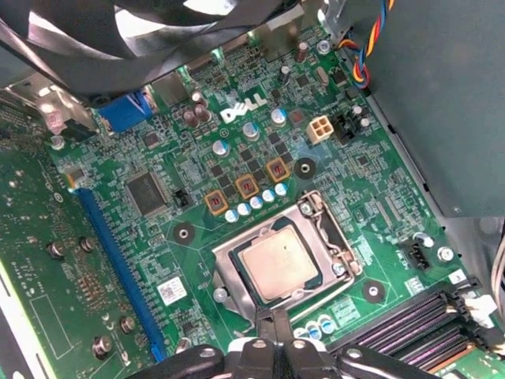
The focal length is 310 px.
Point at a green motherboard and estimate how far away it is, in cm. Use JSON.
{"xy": [237, 182], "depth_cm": 16.5}
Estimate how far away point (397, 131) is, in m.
0.181
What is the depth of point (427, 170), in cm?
17.4
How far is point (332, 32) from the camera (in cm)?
18.0
